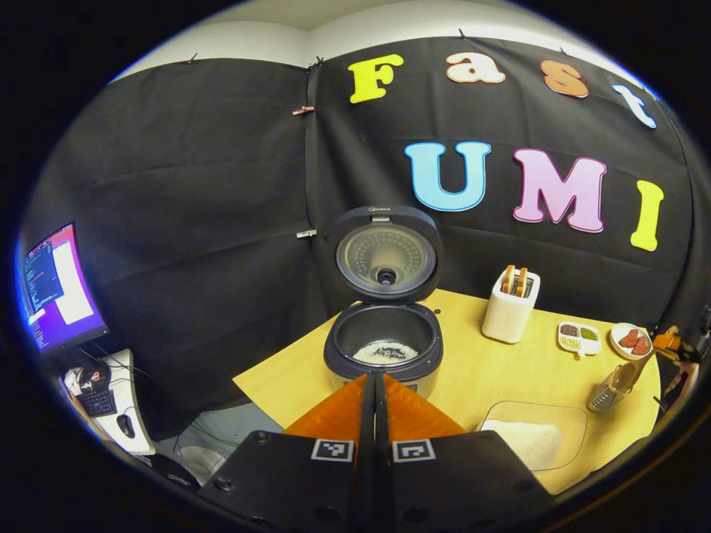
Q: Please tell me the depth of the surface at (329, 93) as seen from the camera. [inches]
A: Approx. 35.1 in
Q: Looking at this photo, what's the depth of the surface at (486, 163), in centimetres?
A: Approx. 66.8 cm
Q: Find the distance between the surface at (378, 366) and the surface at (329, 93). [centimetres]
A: Approx. 129.8 cm
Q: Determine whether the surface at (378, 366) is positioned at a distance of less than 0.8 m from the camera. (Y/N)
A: Y
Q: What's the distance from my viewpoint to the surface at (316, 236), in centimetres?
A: Approx. 114.2 cm
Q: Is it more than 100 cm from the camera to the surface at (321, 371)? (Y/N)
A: N
